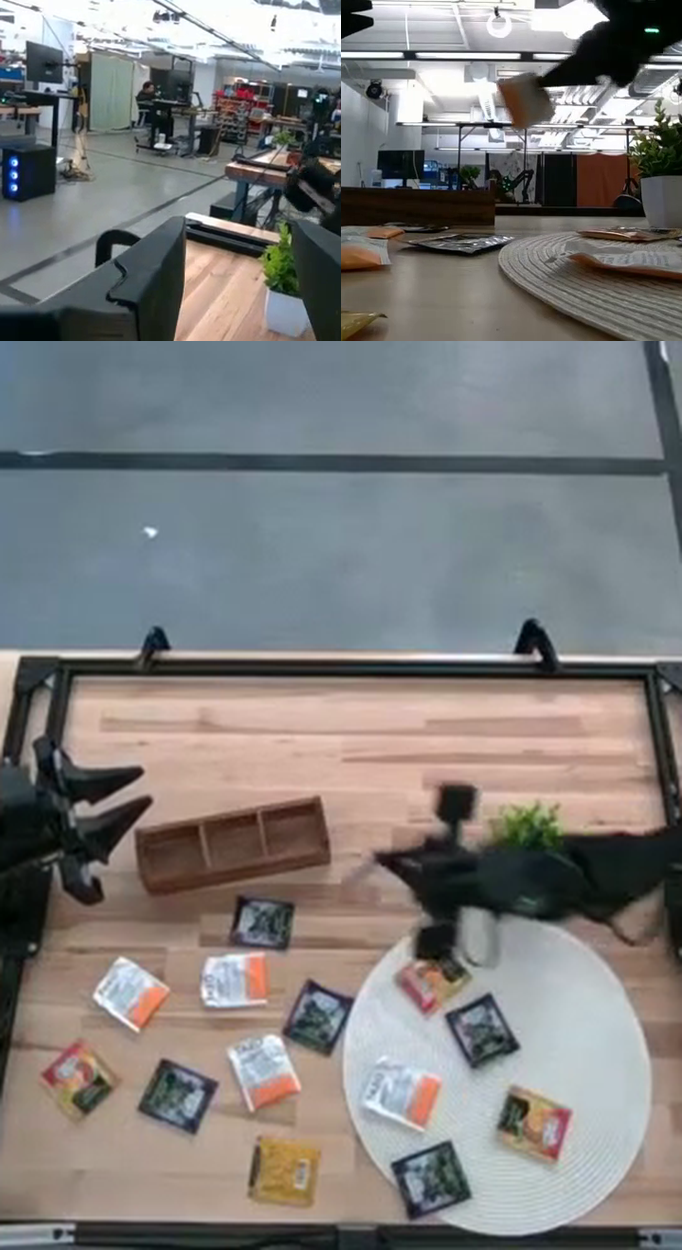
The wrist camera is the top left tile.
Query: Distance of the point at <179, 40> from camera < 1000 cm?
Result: Yes
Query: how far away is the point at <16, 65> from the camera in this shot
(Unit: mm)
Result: 4776
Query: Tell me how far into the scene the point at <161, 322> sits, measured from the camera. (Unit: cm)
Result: 7.4
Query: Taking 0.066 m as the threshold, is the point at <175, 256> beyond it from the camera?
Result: Yes
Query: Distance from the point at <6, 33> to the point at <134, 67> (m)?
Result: 1.767
